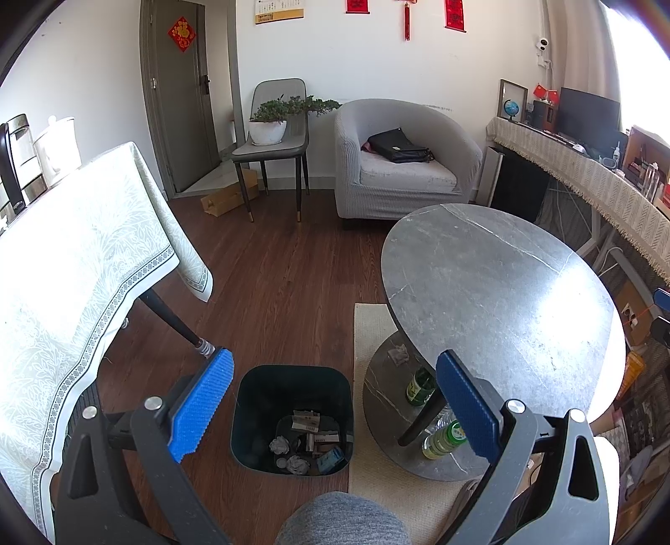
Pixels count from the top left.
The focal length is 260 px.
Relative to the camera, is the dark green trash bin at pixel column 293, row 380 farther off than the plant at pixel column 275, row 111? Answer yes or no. No.
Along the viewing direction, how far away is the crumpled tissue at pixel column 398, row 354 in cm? It's roughly 66.4 cm from the lens.
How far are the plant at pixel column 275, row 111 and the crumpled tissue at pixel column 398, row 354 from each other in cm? Estimated: 121.5 cm.
